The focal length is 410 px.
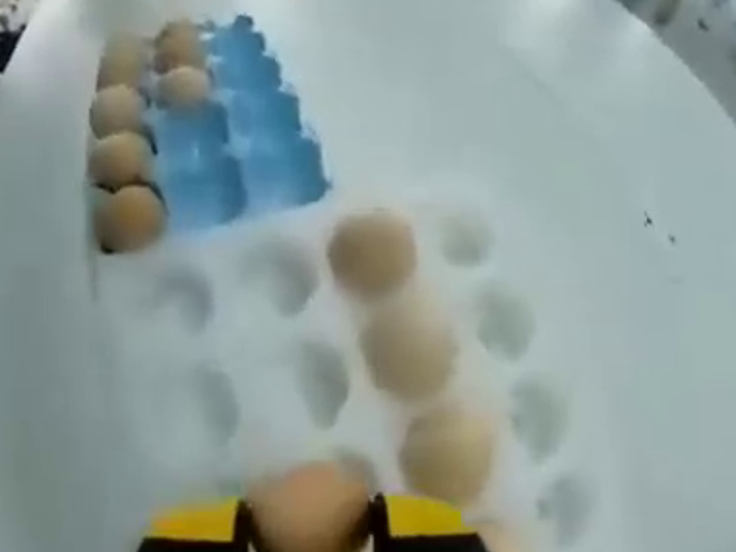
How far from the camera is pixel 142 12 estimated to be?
35.6 cm

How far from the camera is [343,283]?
7.59 inches

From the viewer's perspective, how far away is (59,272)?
0.20 m

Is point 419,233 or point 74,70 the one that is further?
point 74,70

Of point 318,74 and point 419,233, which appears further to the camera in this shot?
point 318,74

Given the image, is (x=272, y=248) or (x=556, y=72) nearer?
(x=272, y=248)

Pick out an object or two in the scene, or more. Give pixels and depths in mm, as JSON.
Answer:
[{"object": "white tray", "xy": [248, 392], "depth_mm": 166}, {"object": "brown egg", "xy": [310, 516], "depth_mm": 92}, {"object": "blue egg tray", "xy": [243, 148], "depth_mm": 224}]

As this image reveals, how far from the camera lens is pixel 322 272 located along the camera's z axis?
0.643 feet

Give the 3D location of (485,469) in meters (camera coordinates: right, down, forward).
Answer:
(0.053, 0.082, 0.157)

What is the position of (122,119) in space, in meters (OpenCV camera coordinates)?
(-0.152, -0.105, 0.213)

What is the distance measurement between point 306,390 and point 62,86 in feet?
1.24

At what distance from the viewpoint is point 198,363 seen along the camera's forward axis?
169 millimetres

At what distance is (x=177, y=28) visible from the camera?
0.851 ft

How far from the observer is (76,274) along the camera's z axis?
0.663 ft

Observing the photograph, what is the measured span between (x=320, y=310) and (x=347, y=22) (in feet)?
1.08

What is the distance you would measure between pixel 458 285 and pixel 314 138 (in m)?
0.12

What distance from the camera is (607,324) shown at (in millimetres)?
242

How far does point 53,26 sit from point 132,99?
37.5 centimetres
